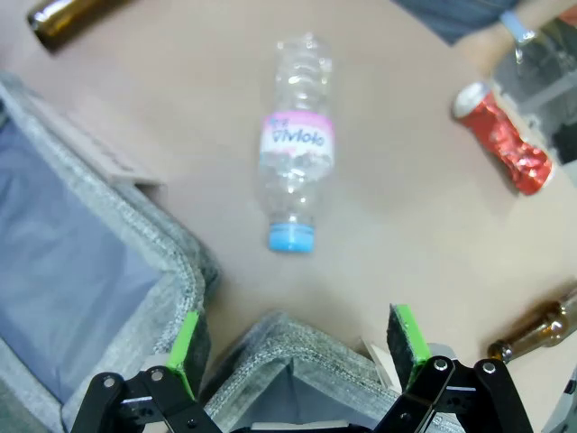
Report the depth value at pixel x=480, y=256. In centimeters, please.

28.0 centimeters

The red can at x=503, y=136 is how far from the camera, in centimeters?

26.3 centimeters

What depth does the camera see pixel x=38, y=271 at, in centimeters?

21.2 centimeters

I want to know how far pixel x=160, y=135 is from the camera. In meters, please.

0.254 meters

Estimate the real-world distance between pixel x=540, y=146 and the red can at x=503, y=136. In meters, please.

0.120 meters

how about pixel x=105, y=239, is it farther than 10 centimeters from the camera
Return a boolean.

True

